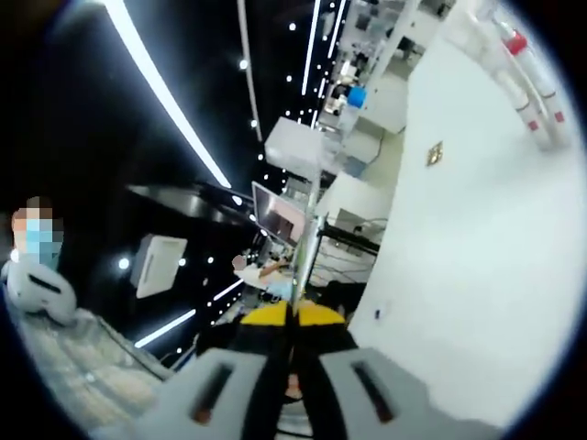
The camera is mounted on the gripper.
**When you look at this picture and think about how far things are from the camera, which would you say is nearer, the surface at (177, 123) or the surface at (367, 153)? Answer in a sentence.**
The surface at (177, 123) is nearer.

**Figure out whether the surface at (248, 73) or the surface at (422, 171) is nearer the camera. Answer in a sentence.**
That's the surface at (422, 171).

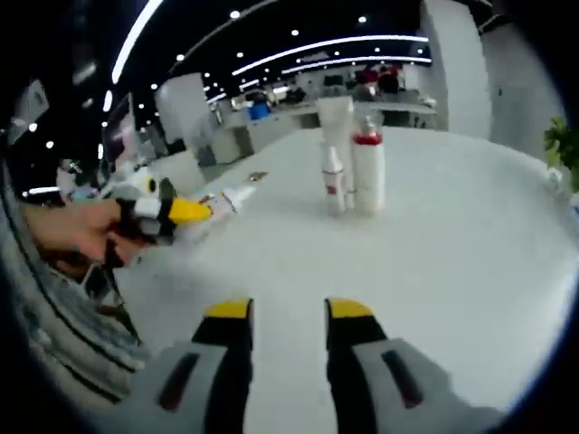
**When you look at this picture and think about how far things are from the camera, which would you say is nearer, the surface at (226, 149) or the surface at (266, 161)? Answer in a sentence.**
The surface at (266, 161) is nearer.

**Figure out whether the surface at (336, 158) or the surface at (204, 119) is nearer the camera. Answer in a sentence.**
That's the surface at (336, 158).

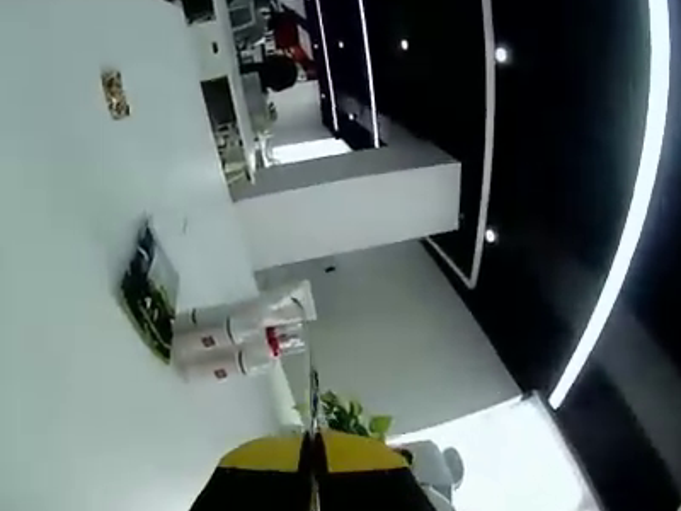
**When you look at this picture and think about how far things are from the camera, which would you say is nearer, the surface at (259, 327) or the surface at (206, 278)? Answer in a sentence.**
The surface at (259, 327) is nearer.

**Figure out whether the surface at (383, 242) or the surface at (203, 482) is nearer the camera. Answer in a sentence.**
That's the surface at (203, 482).

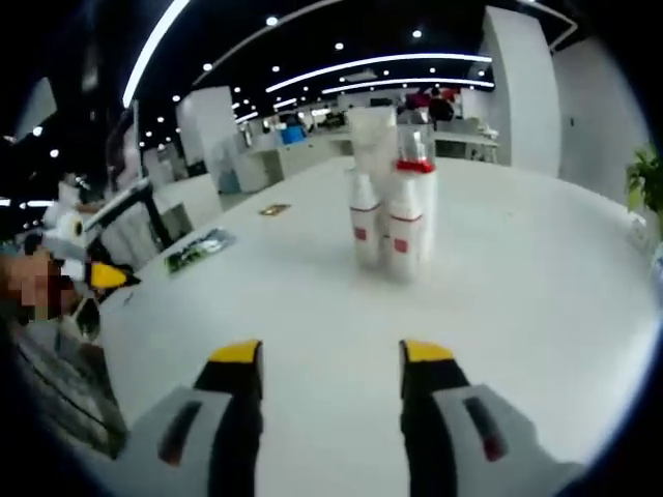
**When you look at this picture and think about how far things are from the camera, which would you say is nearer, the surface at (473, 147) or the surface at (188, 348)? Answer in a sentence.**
The surface at (188, 348) is nearer.

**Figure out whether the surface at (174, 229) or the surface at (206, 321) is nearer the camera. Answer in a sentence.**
That's the surface at (206, 321).

